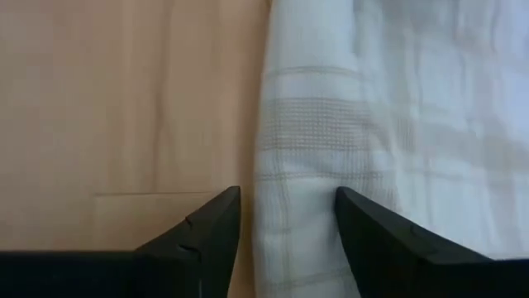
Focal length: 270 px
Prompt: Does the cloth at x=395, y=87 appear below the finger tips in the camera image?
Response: no

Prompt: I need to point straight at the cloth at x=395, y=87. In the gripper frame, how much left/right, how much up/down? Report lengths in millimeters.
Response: 59 right, then 37 up

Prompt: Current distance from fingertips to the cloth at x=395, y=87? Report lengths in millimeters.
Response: 86

